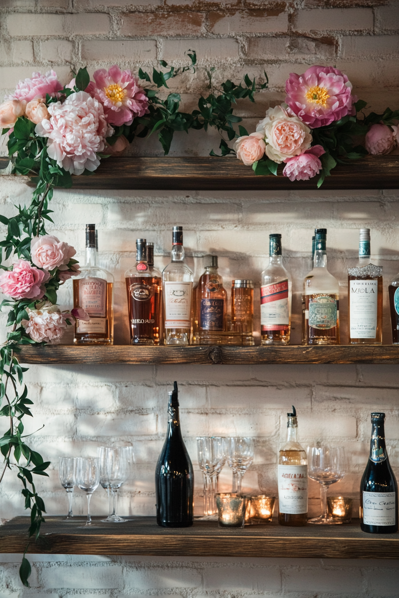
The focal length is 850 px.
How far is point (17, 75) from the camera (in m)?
2.202
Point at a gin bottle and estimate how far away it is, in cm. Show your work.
Pixel: (177, 293)
Endpoints: (177, 226), (177, 343)
Span in the image = 343 - 226 = 117 px
Actual span ≈ 28.2 cm
Depth = focal length · actual span / span in the image = 850 · 28.2 / 117 = 204.9 cm
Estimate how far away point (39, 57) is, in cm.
220.4
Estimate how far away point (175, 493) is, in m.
2.026
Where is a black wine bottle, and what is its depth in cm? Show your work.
Pixel: (174, 474)
Endpoints: (174, 383), (175, 527)
Span in the image = √((175 - 174)² + (527 - 383)²) = 144 px
Actual span ≈ 34.5 cm
Depth = focal length · actual span / span in the image = 850 · 34.5 / 144 = 203.6 cm
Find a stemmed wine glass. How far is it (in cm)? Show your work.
Pixel: (325, 474)
Endpoints: (323, 523), (327, 446)
Span in the image = √((327 - 323)² + (523 - 446)²) = 77 px
Actual span ≈ 18.0 cm
Depth = focal length · actual span / span in the image = 850 · 18.0 / 77 = 198.7 cm
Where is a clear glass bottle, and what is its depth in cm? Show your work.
Pixel: (292, 478)
Endpoints: (293, 405), (293, 525)
Span in the image = 525 - 405 = 120 px
Actual span ≈ 28.3 cm
Depth = focal length · actual span / span in the image = 850 · 28.3 / 120 = 200.5 cm
